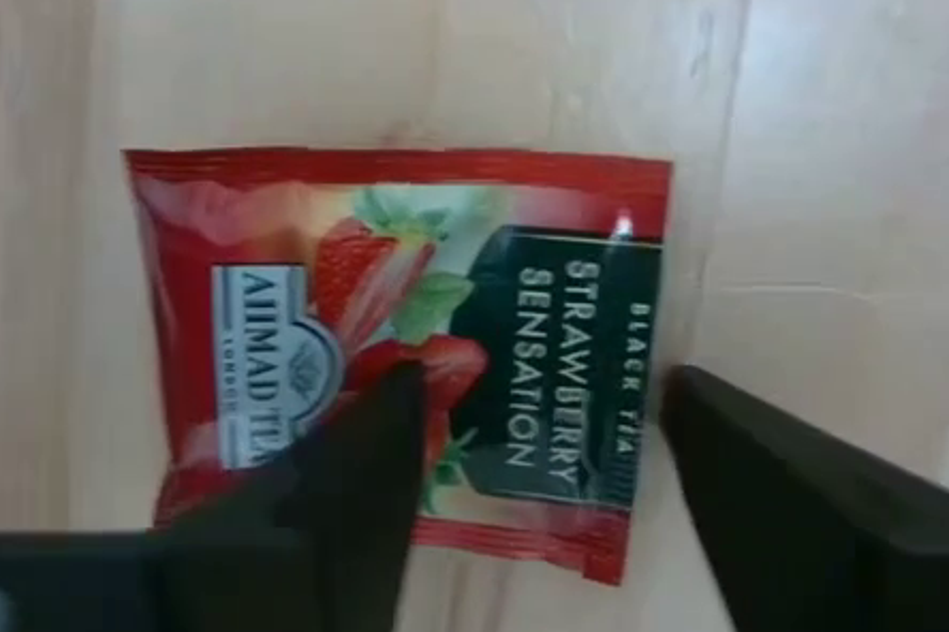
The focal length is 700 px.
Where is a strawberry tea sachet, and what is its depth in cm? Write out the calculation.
Pixel: (347, 261)
Edges: (156, 320), (649, 373)
Span in pixels = √((649 - 156)² + (373 - 320)²) = 496 px
Real span ≈ 6.4 cm
Depth = focal length · real span / span in pixels = 700 · 6.4 / 496 = 9.0 cm
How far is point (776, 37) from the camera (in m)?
0.09
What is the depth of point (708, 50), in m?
0.09
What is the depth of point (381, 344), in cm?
8.8
